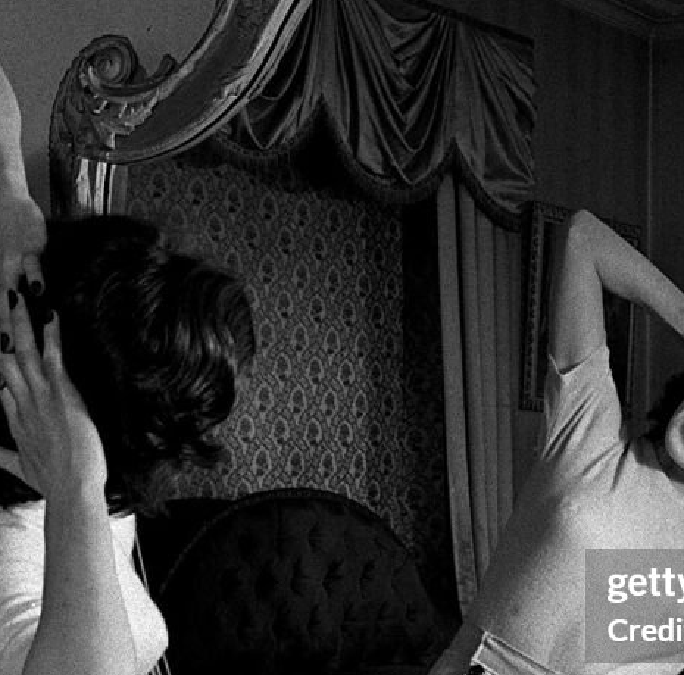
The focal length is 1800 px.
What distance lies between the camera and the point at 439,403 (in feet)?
6.03

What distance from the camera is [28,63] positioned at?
2.34 meters

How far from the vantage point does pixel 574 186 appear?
176 cm

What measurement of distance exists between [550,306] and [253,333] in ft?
1.05

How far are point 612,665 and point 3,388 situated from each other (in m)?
0.65

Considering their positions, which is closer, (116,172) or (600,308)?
(600,308)

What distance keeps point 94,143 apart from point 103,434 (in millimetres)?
498

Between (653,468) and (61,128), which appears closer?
(653,468)

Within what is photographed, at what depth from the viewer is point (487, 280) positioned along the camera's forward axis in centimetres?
181

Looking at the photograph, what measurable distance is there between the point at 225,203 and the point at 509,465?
483 mm

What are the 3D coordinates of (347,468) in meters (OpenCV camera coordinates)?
(0.01, 0.14, 1.90)

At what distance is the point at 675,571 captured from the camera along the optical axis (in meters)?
1.66

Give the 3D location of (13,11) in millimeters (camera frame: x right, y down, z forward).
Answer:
(-423, -422, 2357)

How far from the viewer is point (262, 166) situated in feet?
6.60

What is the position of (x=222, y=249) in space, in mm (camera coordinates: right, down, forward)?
(-133, -99, 2035)

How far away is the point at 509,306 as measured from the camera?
1800mm

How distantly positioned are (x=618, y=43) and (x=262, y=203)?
466 millimetres

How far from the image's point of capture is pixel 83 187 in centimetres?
214

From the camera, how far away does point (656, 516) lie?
1.67 m

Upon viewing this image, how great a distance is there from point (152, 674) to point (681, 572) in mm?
701
